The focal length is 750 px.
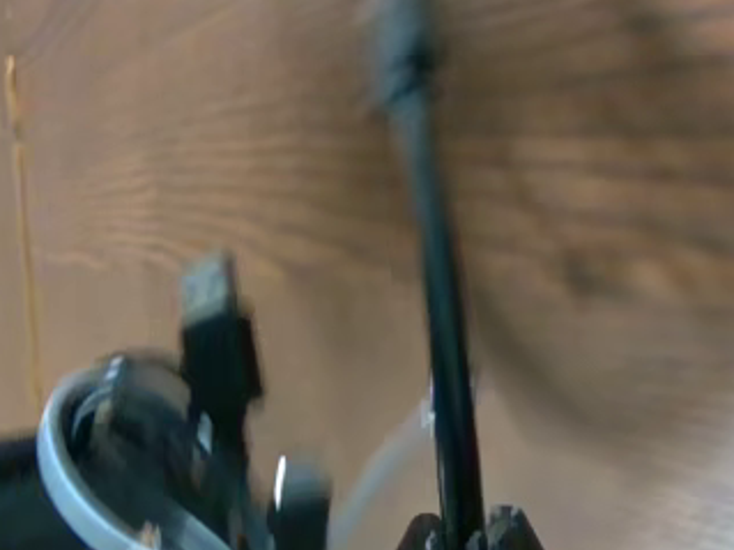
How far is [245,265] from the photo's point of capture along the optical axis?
1.337ft

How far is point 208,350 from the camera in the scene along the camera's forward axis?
0.15 metres

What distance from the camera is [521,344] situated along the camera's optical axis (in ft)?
0.79

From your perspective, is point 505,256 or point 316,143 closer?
point 505,256

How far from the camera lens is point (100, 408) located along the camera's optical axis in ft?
0.56

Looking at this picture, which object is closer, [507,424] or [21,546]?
[21,546]

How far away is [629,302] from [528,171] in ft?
0.18

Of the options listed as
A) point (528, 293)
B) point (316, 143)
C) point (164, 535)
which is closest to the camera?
point (164, 535)

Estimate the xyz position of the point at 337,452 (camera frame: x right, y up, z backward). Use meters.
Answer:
(-0.013, -0.081, -0.340)

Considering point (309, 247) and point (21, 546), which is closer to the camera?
point (21, 546)

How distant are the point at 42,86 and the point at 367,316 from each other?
556 millimetres

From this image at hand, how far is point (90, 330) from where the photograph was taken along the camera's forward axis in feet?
2.19

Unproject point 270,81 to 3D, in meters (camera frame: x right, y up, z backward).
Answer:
(-0.044, 0.091, -0.369)

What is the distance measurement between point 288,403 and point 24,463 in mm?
197

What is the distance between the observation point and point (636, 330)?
20.2 cm

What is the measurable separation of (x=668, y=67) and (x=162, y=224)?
1.242 ft

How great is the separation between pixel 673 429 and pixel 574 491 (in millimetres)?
44

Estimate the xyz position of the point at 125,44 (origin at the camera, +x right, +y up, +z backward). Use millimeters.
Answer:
(-161, 155, -537)

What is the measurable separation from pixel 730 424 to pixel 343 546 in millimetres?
211

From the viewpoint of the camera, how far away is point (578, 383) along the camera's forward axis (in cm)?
22.0

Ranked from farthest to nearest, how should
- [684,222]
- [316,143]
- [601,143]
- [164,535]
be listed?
1. [316,143]
2. [601,143]
3. [684,222]
4. [164,535]

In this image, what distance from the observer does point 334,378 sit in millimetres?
338

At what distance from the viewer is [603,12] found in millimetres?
206
